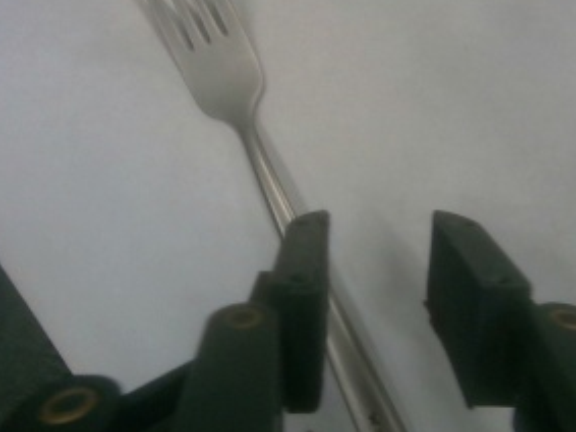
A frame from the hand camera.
### What's the depth of the spot at (121, 294) in this frame? (in mm)
141

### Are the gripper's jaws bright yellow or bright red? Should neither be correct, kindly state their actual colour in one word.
Black

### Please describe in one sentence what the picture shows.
The picture shows a silver-coloured fork resting diagonally on a plain, light surface, with the black jaws of a gripper in the foreground.

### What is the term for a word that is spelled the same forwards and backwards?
A palindrome

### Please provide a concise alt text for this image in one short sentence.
A metal fork lies on a pale surface near a dark gripper.

### What's the depth of the spot at (74, 261) in this frame? (in mm)
146

